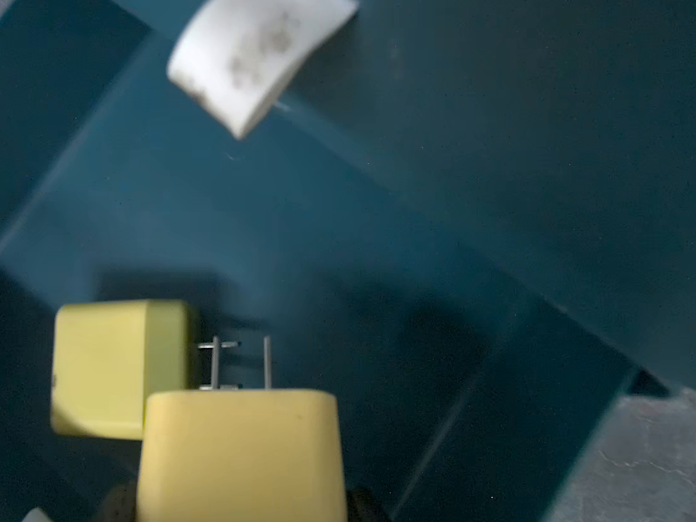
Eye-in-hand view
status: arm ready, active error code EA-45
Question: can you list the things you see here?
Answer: two plugs, a curved piece, a bin

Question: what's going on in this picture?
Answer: a close view into a dark blue bin with two yellow plug adapters and a smudged white curved piece.

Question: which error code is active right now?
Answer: EA-45

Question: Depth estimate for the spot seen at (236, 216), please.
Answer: 0.162 m

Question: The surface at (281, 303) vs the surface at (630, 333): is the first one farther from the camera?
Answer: Yes

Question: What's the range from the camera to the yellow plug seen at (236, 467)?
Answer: 0.078 m

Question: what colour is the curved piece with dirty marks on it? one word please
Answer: white

